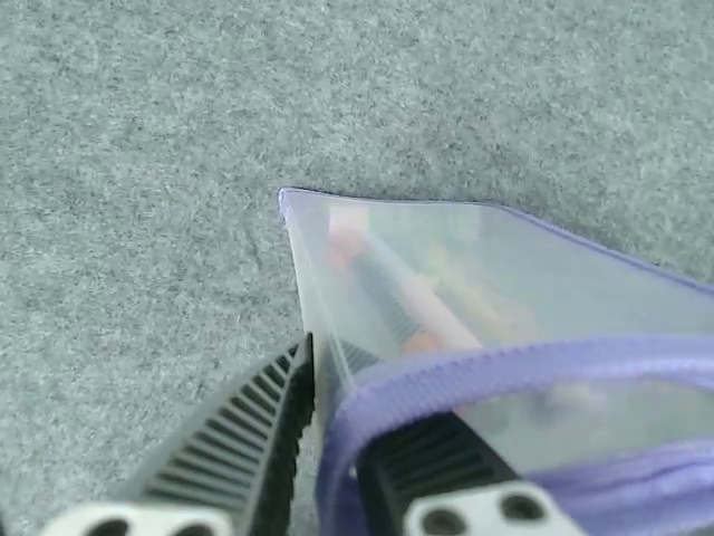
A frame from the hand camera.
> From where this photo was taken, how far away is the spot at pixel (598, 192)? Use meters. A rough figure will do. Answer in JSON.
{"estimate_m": 0.32}
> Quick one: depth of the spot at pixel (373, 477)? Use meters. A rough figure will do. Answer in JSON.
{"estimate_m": 0.09}
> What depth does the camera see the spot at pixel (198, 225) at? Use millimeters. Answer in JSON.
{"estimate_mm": 274}
